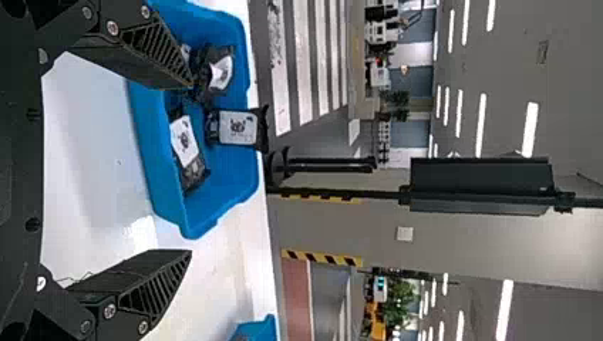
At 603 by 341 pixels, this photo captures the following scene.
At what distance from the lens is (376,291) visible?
9164 millimetres

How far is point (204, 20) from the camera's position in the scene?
0.462 meters

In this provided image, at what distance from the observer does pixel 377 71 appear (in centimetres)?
935.4

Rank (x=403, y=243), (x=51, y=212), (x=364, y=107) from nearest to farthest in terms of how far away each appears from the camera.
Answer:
(x=51, y=212)
(x=403, y=243)
(x=364, y=107)

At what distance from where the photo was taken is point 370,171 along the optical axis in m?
2.631

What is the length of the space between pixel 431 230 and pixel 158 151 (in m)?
2.567

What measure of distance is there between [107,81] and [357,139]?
26.205 ft

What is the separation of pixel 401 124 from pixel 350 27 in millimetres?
5062

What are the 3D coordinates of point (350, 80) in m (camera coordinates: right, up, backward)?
(1.095, 2.013, -6.922)

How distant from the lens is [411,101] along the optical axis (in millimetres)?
10653

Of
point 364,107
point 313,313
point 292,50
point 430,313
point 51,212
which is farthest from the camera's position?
point 430,313

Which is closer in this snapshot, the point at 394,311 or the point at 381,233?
the point at 381,233

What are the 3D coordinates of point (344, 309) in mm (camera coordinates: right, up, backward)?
(925, -3015, -6603)

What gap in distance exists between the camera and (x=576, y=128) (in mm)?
2910

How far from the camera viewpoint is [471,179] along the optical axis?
1713 millimetres

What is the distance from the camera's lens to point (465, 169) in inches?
68.39

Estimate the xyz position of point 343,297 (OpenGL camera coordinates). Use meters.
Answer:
(0.872, -2.699, -6.440)

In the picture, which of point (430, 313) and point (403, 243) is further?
point (430, 313)

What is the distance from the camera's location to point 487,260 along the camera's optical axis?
2.493 metres

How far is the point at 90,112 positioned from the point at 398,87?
37.109ft

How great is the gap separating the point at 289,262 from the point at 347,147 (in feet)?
13.304

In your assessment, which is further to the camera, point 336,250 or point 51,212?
point 336,250

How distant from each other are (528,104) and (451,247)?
104.59 inches
